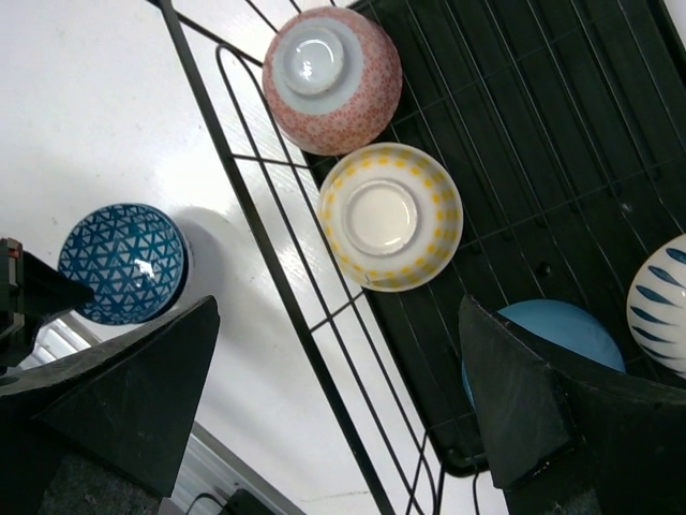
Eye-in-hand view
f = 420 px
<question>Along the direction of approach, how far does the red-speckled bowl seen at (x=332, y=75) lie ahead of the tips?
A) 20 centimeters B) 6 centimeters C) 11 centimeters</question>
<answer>A) 20 centimeters</answer>
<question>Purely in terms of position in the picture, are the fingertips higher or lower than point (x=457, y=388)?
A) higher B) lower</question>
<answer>A) higher</answer>
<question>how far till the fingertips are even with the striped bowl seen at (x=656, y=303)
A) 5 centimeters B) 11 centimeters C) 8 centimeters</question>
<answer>C) 8 centimeters</answer>
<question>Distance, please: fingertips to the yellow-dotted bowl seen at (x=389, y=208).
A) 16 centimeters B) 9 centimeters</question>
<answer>A) 16 centimeters</answer>
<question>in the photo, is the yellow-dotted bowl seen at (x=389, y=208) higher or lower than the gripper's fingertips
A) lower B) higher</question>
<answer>B) higher</answer>
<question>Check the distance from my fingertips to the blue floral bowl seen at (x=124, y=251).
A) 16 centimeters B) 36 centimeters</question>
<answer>B) 36 centimeters</answer>
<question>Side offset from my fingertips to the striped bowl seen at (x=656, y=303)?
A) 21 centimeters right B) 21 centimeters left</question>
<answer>A) 21 centimeters right</answer>
